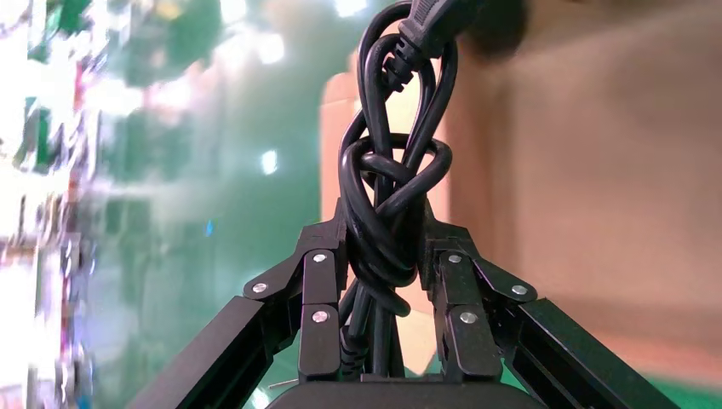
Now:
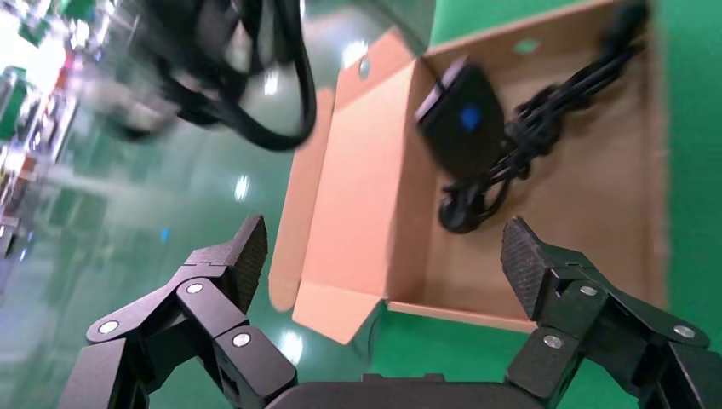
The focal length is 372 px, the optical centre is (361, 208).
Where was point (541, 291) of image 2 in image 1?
on the gripper
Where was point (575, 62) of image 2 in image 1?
out of view
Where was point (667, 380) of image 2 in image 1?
on the gripper
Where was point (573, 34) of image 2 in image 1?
out of view
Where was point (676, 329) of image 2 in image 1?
on the gripper
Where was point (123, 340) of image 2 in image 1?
on the gripper
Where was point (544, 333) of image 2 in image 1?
on the gripper
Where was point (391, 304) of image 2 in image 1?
hidden
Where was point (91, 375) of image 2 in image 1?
on the gripper
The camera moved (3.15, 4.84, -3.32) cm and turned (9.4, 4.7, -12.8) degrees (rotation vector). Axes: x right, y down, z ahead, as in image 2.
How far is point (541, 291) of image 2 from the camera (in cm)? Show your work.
Match in image 1: it moves with the camera, so can't triangulate
Estimated depth ~ 12.2 cm
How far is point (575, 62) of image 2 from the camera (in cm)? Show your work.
Match in image 1: out of view, so can't triangulate
Estimated depth ~ 29.5 cm
